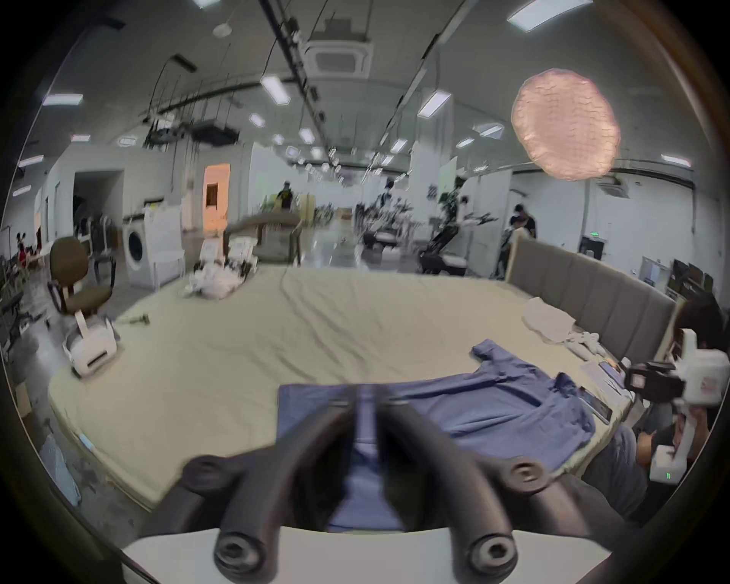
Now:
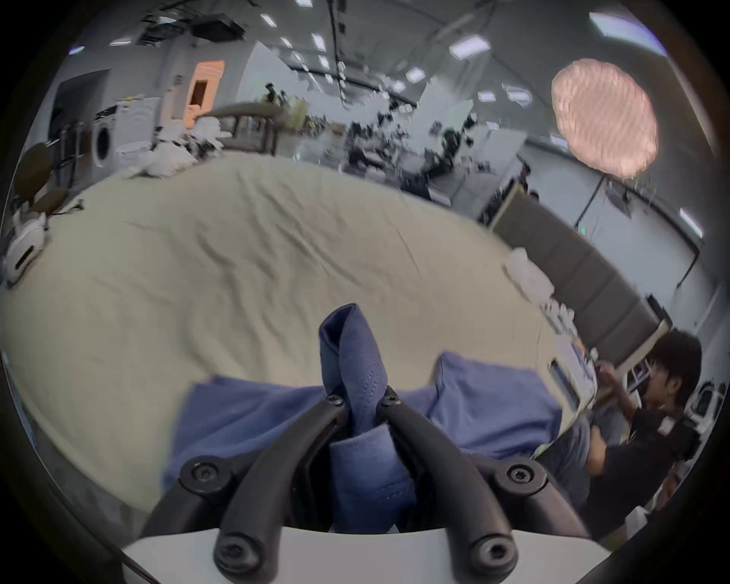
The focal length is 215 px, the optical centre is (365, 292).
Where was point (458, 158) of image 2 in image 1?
[460, 219]
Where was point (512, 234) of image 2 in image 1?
[526, 280]
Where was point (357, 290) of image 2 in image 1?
[408, 381]
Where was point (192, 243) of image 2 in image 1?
[276, 364]
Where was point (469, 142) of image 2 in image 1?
[464, 200]
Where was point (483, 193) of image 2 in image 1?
[492, 241]
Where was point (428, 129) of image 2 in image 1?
[425, 194]
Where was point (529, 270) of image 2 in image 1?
[547, 313]
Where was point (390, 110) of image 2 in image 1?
[388, 188]
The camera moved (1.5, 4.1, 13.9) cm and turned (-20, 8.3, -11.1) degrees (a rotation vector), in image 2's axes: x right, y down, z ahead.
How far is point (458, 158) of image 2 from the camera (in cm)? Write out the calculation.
Same point in image 1: (460, 219)
Lens distortion: too large to triangulate
Estimated depth ≈ 218.3 cm
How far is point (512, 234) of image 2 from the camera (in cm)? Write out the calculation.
Same point in image 1: (526, 280)
Lens distortion: too large to triangulate
Estimated depth ≈ 106.0 cm
